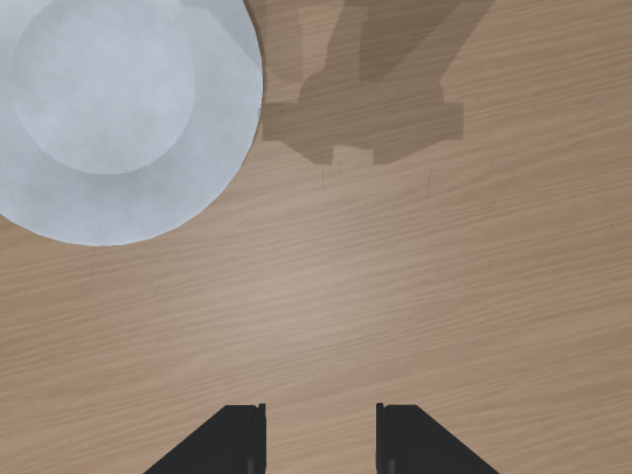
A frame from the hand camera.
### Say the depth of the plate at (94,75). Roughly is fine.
379 millimetres

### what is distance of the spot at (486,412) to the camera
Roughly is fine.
416 millimetres

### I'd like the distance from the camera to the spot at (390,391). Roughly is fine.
413 millimetres

